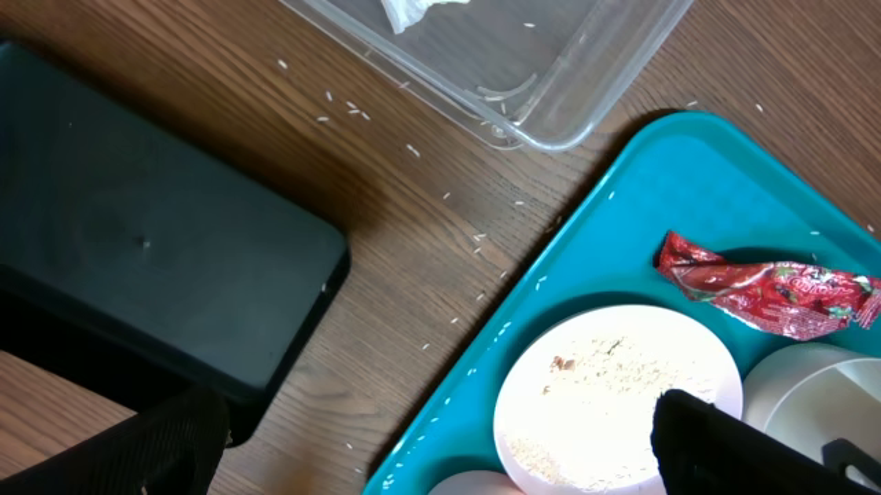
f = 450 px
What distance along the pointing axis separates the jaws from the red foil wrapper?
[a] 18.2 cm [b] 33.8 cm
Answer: a
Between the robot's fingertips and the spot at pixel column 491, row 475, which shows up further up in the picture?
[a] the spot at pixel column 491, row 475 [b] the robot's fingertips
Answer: b
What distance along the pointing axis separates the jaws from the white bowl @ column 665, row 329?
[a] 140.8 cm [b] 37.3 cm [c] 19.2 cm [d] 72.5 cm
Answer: c
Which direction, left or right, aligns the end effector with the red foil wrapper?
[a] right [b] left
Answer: a
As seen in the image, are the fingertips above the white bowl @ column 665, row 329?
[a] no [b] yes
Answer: a
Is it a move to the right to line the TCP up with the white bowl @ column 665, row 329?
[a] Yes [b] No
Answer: a
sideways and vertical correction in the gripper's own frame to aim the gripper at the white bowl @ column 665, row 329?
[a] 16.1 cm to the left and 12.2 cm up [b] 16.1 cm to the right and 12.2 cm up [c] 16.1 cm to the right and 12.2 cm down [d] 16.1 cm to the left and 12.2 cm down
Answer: c
